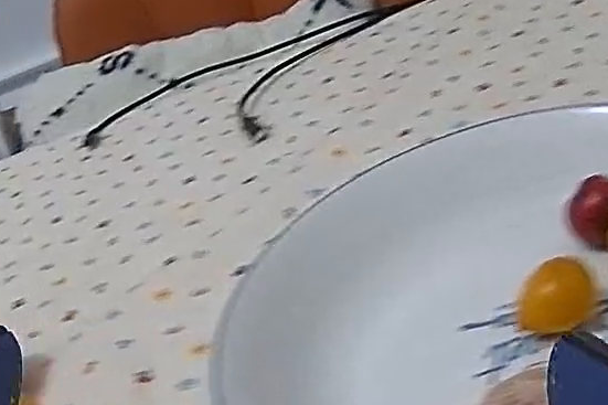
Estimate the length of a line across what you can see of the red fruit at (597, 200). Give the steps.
Actual size ≈ 2.5 cm
Endpoints: (582, 240), (607, 176)
Size in pixels = sqrt((607 - 582)^2 + (240 - 176)^2) = 69 px
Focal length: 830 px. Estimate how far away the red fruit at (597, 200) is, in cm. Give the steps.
Distance = focal length * actual size / size in pixels = 830 * 2.5 / 69 = 30.1 cm
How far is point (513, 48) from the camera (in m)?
0.49
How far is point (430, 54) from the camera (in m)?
0.52
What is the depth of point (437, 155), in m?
0.33
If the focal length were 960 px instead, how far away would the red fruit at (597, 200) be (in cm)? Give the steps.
Distance = focal length * actual size / size in pixels = 960 * 2.5 / 69 = 34.8 cm
